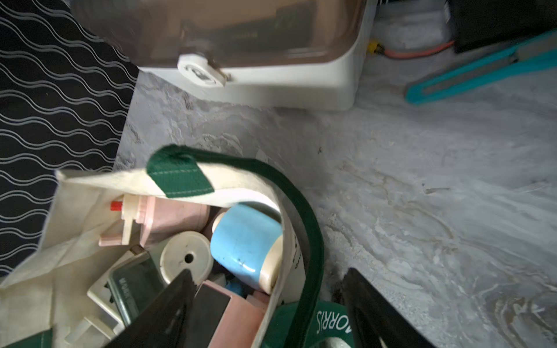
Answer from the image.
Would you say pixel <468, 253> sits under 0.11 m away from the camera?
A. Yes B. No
B
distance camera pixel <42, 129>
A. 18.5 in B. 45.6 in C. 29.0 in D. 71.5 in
A
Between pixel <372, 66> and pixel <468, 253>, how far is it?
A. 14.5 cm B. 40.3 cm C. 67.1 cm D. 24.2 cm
D
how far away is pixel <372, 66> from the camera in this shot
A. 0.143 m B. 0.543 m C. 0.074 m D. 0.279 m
D
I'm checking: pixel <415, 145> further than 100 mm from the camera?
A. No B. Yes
B
